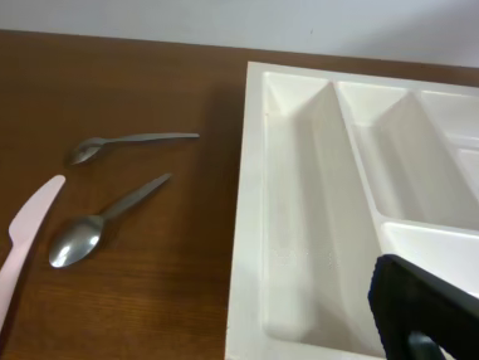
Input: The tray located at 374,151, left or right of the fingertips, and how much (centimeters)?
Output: Right: 19.7 cm.
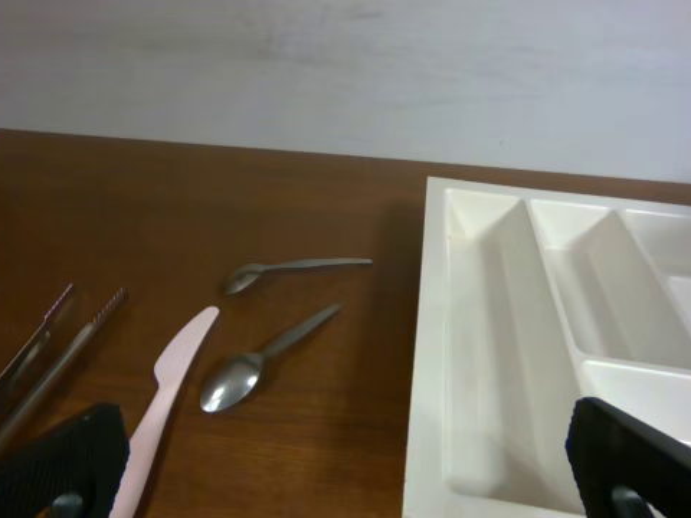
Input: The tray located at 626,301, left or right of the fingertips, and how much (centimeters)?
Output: Right: 22.3 cm.
